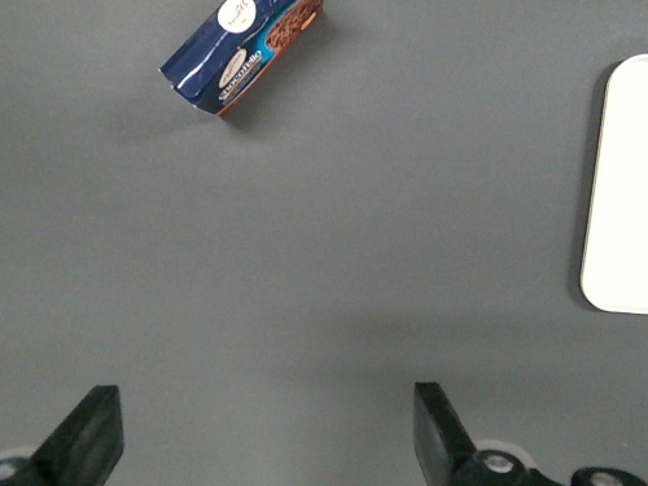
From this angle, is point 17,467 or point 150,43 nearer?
point 17,467

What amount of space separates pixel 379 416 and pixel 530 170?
315 mm

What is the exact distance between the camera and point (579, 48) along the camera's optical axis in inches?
19.25

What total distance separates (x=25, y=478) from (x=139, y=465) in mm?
557

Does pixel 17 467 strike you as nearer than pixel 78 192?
Yes

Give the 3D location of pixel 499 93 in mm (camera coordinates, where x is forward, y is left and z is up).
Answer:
(500, -174, 148)

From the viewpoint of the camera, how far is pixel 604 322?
560 millimetres

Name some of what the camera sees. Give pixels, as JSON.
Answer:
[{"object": "box", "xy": [244, 25]}]

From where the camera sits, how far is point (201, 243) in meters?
0.536

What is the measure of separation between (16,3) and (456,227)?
500 millimetres

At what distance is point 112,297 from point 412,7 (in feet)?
1.432

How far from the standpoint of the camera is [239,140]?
20.23 inches

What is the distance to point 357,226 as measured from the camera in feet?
1.747

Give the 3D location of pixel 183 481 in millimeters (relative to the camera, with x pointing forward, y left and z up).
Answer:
(599, 168, -283)

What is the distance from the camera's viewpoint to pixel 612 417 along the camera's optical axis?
581 mm

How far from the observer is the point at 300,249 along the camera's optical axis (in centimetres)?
53.8

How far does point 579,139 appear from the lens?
1.674 feet

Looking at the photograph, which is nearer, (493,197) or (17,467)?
(17,467)
